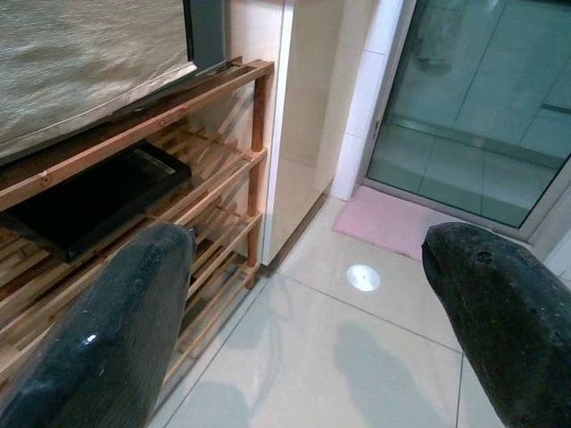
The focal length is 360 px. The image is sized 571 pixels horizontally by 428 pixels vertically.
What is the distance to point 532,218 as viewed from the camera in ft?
3.932

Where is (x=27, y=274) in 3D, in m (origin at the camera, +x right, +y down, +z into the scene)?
(-0.365, 0.089, 0.507)

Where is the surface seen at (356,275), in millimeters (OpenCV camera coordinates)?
(208, 192, 1080)

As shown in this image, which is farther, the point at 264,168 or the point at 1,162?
the point at 264,168

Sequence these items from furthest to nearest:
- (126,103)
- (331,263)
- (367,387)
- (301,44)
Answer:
(331,263)
(367,387)
(301,44)
(126,103)

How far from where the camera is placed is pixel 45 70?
1.058 ft

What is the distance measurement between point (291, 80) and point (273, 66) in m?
0.052

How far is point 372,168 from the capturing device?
1491 mm

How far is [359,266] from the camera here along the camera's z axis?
3.644 ft

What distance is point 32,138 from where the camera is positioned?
0.330 meters

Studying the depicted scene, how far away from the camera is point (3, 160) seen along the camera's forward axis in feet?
1.054

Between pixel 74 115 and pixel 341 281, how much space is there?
0.846 metres

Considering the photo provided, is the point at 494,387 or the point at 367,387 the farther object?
the point at 367,387

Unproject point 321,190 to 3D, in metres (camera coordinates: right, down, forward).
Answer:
(0.115, -0.066, 1.198)

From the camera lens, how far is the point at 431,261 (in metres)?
0.096

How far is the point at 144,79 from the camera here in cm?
42.4

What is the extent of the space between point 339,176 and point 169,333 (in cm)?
122.8

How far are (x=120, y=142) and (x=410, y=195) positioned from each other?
1.164 metres

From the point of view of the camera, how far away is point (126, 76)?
399 mm

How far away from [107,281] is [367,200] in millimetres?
1331

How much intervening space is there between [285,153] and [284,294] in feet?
1.332

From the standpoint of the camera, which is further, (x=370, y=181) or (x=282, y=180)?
(x=370, y=181)

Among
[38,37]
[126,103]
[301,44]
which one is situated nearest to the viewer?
[38,37]
